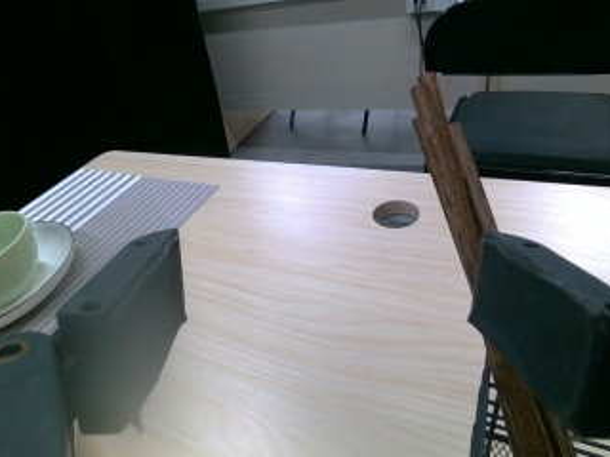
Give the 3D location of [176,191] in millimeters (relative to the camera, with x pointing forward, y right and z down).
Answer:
(574, -180, -52)

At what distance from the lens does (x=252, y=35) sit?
1643mm

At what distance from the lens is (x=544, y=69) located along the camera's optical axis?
785 mm

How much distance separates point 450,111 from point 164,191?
1240mm

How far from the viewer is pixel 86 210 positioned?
0.58 m

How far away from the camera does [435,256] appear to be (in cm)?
39.3

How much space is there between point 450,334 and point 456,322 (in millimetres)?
12

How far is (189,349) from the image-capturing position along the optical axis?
1.164 ft

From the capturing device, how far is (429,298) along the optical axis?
35.5cm

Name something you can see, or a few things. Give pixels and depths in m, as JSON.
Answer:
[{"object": "chopsticks", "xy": [448, 172], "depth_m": 0.152}]

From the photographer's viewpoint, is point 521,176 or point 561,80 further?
point 561,80

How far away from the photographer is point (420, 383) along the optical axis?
0.30 m

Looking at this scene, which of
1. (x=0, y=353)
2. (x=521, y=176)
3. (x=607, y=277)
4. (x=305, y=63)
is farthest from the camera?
(x=305, y=63)

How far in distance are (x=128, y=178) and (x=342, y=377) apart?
479mm

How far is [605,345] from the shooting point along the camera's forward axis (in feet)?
0.21

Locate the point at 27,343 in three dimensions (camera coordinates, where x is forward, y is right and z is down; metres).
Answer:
(0.060, -0.041, 0.017)

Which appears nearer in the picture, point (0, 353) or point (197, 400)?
point (0, 353)
